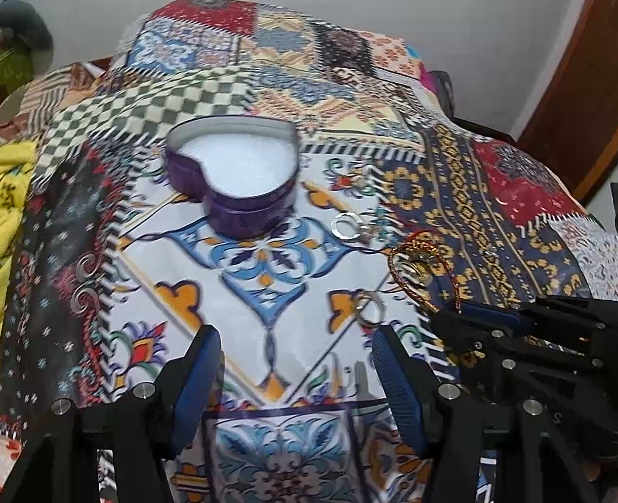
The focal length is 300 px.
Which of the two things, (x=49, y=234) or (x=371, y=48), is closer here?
(x=49, y=234)

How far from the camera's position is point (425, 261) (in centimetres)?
21.3

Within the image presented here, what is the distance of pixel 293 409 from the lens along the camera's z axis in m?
0.13

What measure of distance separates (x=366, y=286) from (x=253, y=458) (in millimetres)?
119

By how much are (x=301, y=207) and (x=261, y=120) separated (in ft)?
0.26

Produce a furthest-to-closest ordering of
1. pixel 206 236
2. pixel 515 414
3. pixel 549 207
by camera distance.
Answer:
1. pixel 549 207
2. pixel 206 236
3. pixel 515 414

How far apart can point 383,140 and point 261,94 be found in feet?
0.41

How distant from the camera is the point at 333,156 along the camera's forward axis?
25.9cm

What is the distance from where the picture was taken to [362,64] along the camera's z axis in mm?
599

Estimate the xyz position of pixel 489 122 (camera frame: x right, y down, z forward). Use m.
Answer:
(1.307, -0.923, 1.761)

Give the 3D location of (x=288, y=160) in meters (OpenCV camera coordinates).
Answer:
(-0.014, -0.064, 0.208)

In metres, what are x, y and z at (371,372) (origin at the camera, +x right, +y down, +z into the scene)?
(0.032, 0.061, 0.144)

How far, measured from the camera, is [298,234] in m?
0.20

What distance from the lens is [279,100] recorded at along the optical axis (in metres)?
0.27

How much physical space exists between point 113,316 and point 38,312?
6.9 cm

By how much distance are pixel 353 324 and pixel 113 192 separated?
19.4cm

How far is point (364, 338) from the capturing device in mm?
161

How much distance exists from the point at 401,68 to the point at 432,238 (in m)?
0.63

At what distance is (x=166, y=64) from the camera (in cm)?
40.8

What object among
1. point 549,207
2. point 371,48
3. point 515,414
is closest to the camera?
point 515,414

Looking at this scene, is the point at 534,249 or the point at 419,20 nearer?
the point at 534,249

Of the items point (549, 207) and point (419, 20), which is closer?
point (549, 207)

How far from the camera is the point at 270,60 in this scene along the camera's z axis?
513 millimetres
